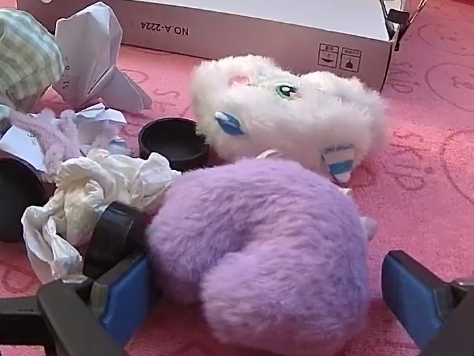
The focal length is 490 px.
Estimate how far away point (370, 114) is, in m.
0.206
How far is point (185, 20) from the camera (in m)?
0.310
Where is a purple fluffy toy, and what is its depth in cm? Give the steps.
Pixel: (262, 240)
Edges: (148, 228), (367, 276)
Size in pixels = sqrt((367 - 148)^2 + (276 - 228)^2) = 224 px
True size: about 6.9 cm
Depth = focal length * true size / size in pixels = 490 * 6.9 / 224 = 15.1 cm
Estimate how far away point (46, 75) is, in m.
0.199
